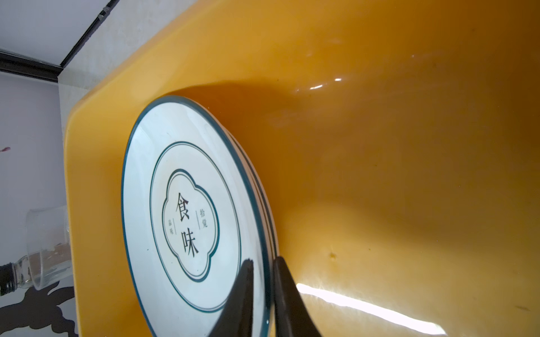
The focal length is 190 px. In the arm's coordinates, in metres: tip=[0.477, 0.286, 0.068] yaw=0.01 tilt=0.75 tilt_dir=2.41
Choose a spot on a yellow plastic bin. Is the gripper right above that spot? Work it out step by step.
Yellow plastic bin: at (375, 102)
Going straight down, the gripper lands at: (260, 268)
Offset right in the image: about 0.048 m
Offset up in the image: about 0.079 m
Image right, in the arm's axes = (cos(yaw), sin(yaw)) = (cos(0.01), sin(0.01)) = (1.000, 0.010)
Image up, in the arm's axes = (-sin(yaw), cos(yaw)) = (-0.010, 1.000)
Move = offset right * image right + offset up * image up = 0.048 * (1.000, 0.010) + 0.079 * (-0.010, 1.000) = (0.047, 0.079) m
Target = tip + move = (0.477, 0.286) + (0.047, 0.079) = (0.524, 0.365) m
Distance to move = sqrt(0.047^2 + 0.079^2) = 0.092 m
Lined up (within 0.02 m)? 0.092 >= 0.02, so no
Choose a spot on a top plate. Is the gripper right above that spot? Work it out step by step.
Top plate: at (197, 215)
Going straight down, the gripper lands at: (260, 268)
Offset right in the image: about -0.068 m
Offset up in the image: about 0.011 m
Image right, in the arm's axes = (cos(yaw), sin(yaw)) = (cos(0.01), sin(0.01)) = (1.000, 0.010)
Image up, in the arm's axes = (-sin(yaw), cos(yaw)) = (-0.010, 1.000)
Move = offset right * image right + offset up * image up = -0.068 * (1.000, 0.010) + 0.011 * (-0.010, 1.000) = (-0.068, 0.010) m
Target = tip + move = (0.477, 0.286) + (-0.068, 0.010) = (0.409, 0.296) m
Distance to move = sqrt((-0.068)^2 + 0.010^2) = 0.069 m
Lined up (within 0.02 m)? 0.069 >= 0.02, so no
